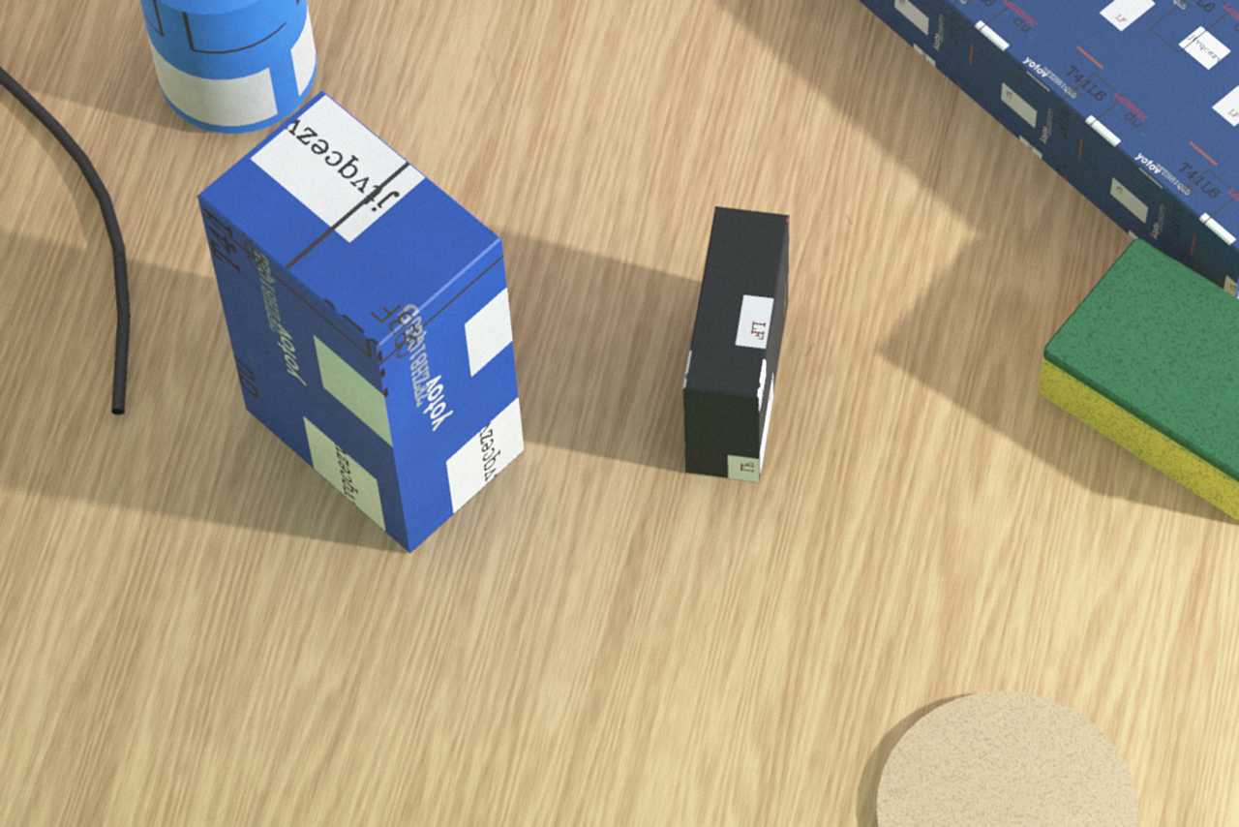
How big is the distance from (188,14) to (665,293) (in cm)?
21.8

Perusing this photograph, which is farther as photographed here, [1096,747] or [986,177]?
[986,177]

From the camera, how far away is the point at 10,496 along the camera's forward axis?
1537 mm

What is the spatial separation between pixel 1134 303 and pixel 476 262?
0.918 ft

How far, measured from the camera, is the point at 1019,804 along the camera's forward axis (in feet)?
4.78

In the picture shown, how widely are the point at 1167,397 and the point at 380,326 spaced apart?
31.7cm

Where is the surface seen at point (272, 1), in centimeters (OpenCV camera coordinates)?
(-13.6, -16.1, 154.4)

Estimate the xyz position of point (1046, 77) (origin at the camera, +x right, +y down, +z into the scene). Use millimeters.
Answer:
(169, -132, 1556)

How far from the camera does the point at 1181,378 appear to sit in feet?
4.95

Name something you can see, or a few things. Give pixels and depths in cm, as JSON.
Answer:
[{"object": "box", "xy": [366, 319], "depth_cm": 138.6}]

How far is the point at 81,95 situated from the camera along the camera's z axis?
1627 mm

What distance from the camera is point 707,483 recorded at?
5.021ft

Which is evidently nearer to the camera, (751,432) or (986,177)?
(751,432)

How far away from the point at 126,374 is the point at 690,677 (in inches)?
10.18

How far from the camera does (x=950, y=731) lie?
1472 millimetres

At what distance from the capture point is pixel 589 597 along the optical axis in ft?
4.95

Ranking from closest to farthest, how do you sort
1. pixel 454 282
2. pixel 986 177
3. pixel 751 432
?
pixel 454 282
pixel 751 432
pixel 986 177

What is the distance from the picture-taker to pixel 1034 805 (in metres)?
1.46
